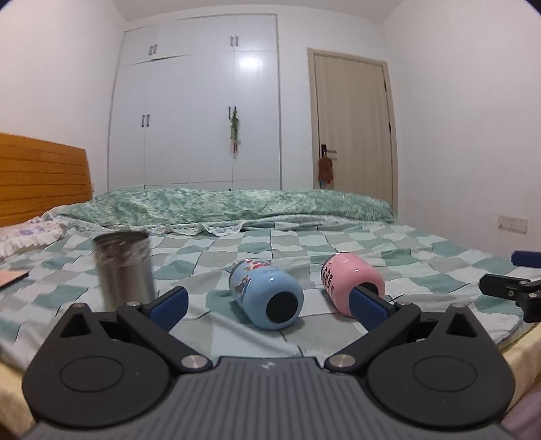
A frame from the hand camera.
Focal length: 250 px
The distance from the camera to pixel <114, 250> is 0.2 m.
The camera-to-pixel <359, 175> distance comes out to 2.4 m.
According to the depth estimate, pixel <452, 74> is 1.3 m from the camera.
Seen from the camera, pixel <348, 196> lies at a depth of 1.3 m.
